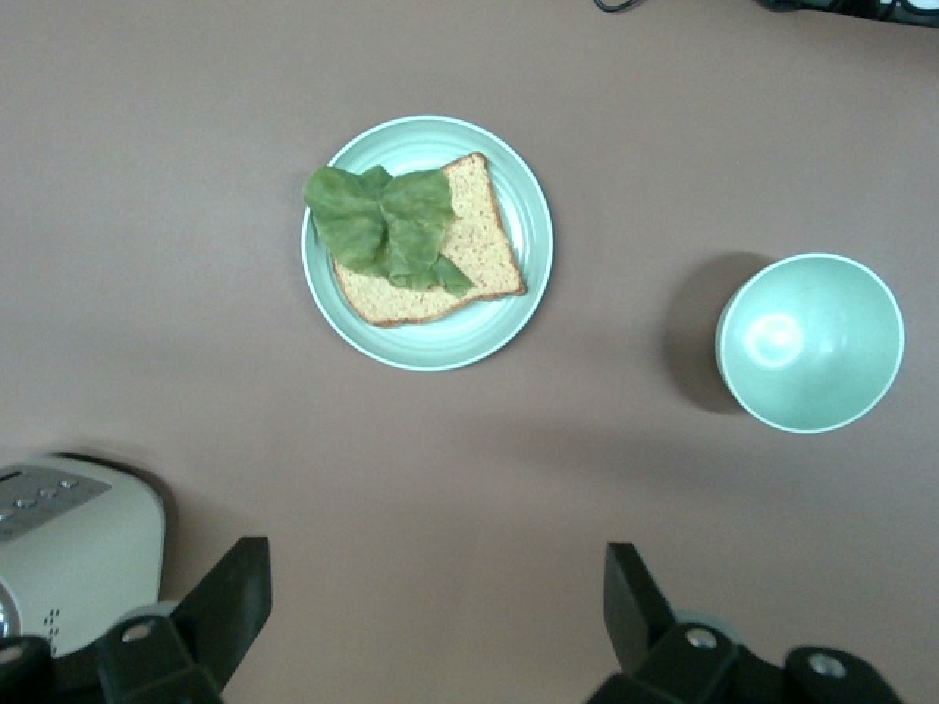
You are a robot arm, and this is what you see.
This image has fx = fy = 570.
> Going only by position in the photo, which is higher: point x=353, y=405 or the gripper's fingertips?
In the photo, point x=353, y=405 appears higher than the gripper's fingertips.
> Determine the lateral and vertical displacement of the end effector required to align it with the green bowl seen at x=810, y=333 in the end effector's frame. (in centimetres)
Move 28.5cm right and 5.6cm up.
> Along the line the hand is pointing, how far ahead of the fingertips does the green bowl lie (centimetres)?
About 30.4cm.
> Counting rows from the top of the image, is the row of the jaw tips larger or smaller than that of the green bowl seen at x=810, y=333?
The row number is larger for the jaw tips.
